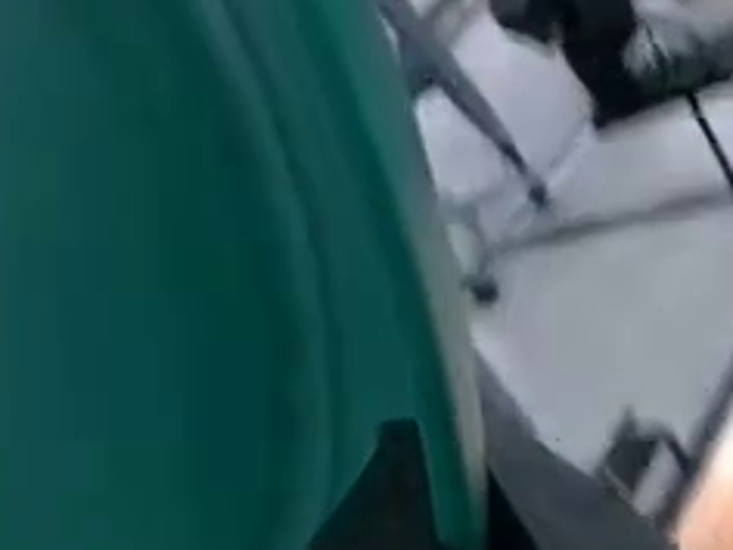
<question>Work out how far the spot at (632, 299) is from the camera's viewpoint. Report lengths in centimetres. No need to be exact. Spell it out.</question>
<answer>two hundred forty-three centimetres</answer>
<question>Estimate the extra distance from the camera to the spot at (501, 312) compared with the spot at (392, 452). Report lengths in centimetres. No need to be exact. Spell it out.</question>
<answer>two hundred eighty-six centimetres</answer>
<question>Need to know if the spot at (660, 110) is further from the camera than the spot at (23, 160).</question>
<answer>yes</answer>
